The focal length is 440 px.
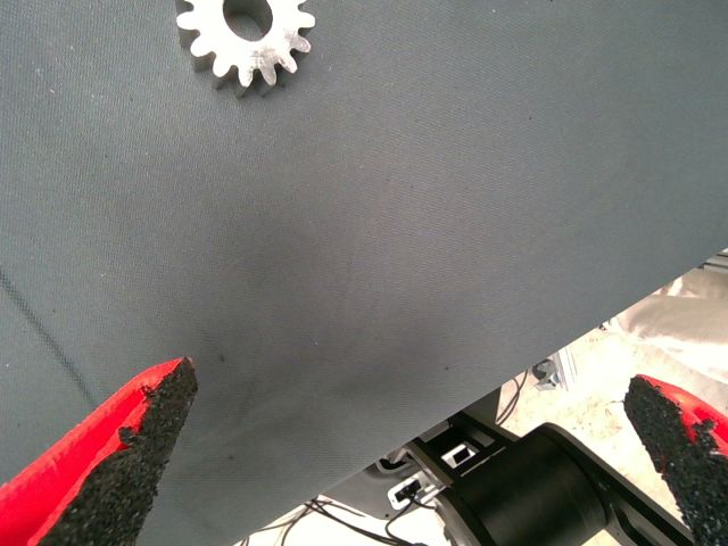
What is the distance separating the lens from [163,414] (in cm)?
8.4

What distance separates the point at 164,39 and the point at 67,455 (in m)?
0.138

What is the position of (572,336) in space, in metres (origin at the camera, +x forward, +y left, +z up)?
(0.249, -0.113, -0.033)

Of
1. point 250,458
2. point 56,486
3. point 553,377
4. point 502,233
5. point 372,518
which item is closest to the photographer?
point 56,486

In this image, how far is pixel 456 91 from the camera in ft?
0.629

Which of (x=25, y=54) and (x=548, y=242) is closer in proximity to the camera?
(x=25, y=54)

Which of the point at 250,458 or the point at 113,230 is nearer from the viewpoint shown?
the point at 113,230

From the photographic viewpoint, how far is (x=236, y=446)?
7.49 inches

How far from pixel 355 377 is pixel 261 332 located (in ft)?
0.161

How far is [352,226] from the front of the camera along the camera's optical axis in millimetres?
188

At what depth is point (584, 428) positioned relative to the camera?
1.440 meters

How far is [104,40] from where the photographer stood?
0.472ft

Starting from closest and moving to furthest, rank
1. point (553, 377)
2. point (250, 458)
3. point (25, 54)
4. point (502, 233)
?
point (25, 54)
point (250, 458)
point (502, 233)
point (553, 377)

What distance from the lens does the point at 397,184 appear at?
192mm

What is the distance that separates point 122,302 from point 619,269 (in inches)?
9.82

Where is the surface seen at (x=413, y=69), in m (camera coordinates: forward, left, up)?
(0.183, -0.017, 0.086)

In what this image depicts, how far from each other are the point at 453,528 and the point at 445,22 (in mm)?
478

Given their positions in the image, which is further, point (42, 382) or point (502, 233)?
point (502, 233)

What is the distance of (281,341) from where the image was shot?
18.8 centimetres

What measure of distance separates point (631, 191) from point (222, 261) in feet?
0.708

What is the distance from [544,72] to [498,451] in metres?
0.484

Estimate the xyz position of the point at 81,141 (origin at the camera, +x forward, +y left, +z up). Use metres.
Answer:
(0.148, 0.098, 0.046)

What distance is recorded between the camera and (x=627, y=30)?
21.7 cm
